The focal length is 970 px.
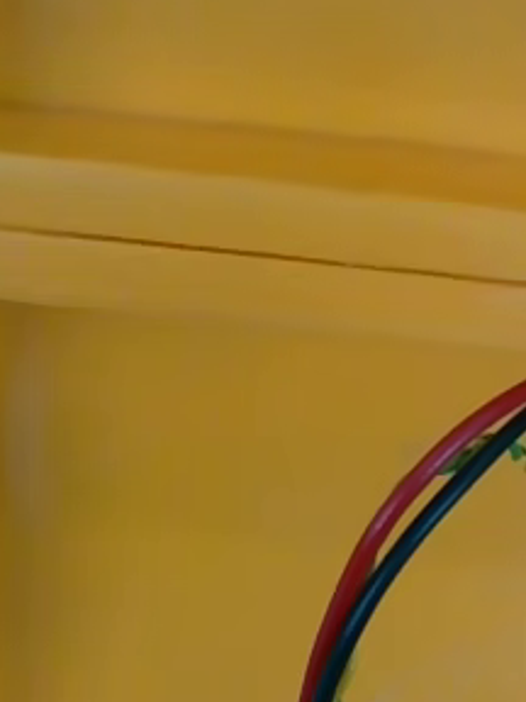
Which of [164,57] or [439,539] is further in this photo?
[439,539]

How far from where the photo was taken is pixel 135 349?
27.5cm

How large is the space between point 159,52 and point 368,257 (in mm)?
93

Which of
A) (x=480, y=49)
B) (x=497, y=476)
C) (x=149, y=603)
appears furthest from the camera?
(x=149, y=603)

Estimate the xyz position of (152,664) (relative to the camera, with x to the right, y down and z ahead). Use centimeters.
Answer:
(-3.5, 9.9, 30.6)

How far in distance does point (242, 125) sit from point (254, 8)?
0.097 feet

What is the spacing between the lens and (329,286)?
200 mm

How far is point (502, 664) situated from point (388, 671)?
3.6 cm

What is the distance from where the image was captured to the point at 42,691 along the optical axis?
1.025 feet

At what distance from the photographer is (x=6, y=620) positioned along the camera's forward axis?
0.306 metres

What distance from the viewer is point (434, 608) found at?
291 millimetres

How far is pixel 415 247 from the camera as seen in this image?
0.196 meters

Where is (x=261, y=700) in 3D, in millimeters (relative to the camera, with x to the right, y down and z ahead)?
(0, 112, 307)

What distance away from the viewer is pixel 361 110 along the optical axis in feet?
0.822

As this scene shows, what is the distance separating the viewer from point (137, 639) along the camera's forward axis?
0.997 feet

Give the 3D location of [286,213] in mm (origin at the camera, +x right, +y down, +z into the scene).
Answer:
(5, -28, 197)

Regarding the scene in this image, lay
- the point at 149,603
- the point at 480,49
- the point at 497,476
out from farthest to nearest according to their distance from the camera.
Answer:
the point at 149,603
the point at 497,476
the point at 480,49

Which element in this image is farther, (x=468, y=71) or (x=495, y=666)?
(x=495, y=666)

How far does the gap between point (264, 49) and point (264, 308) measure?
3.26 inches

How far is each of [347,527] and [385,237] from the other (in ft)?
0.387

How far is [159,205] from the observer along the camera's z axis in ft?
0.653

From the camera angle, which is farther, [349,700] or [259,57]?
[349,700]

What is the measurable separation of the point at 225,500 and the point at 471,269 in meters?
0.122
